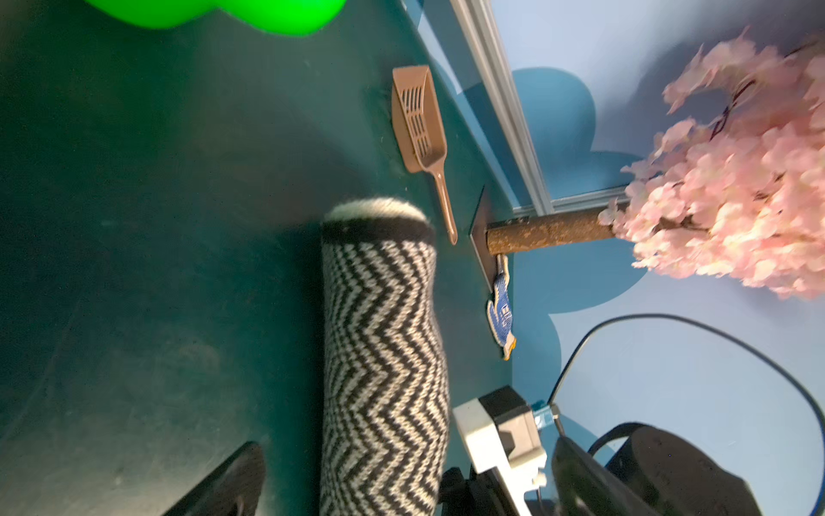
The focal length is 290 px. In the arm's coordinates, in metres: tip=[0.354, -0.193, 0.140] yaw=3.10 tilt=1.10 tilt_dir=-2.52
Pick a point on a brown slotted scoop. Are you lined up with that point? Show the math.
Brown slotted scoop: pixel (417, 115)
Spot straight below the gripper: (409, 433)
Error right in the picture ≈ 0.175 m
Error up in the picture ≈ 0.236 m
Picture right, in the arm's axes = (cos(yaw), sin(yaw)) = (cos(3.10), sin(3.10)) = (-0.999, 0.042)
Picture up, in the arm's axes = (-sin(yaw), cos(yaw)) = (-0.042, -0.999)
Move = error right * picture right + error up * picture up = 0.175 * (-0.999, 0.042) + 0.236 * (-0.042, -0.999) = (-0.185, -0.228) m
New position = tip + move = (0.354, -0.193) + (-0.185, -0.228) = (0.169, -0.421) m
Distance to move = sqrt((-0.185)^2 + (-0.228)^2) = 0.294 m
Lined up (within 0.02 m)? 0.294 >= 0.02, so no
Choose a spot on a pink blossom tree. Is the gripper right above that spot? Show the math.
Pink blossom tree: pixel (723, 212)
Spot straight below the gripper: (409, 433)
Error right in the picture ≈ 0.380 m
Error up in the picture ≈ 0.137 m
Picture right, in the arm's axes = (cos(yaw), sin(yaw)) = (cos(3.10), sin(3.10)) = (-0.999, 0.042)
Picture up, in the arm's axes = (-sin(yaw), cos(yaw)) = (-0.042, -0.999)
Move = error right * picture right + error up * picture up = 0.380 * (-0.999, 0.042) + 0.137 * (-0.042, -0.999) = (-0.385, -0.121) m
New position = tip + move = (0.354, -0.193) + (-0.385, -0.121) = (-0.031, -0.314) m
Distance to move = sqrt((-0.385)^2 + (-0.121)^2) = 0.404 m
Lined up (within 0.02 m)? 0.404 >= 0.02, so no
